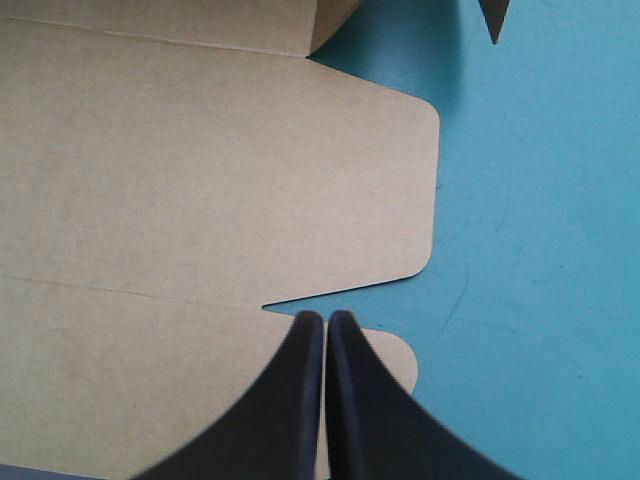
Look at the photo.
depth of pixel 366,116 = 33.9 cm
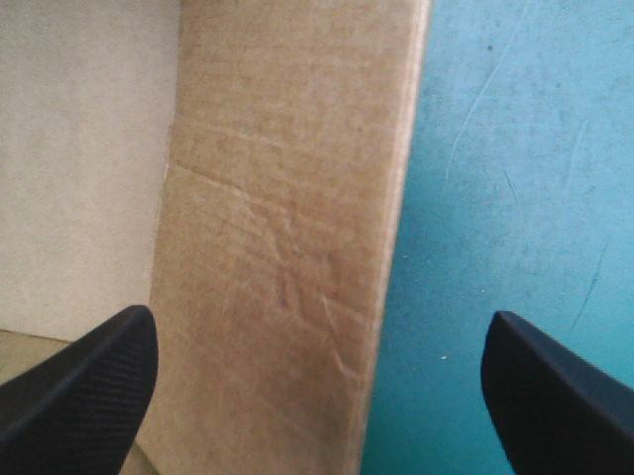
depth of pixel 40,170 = 23.4 cm
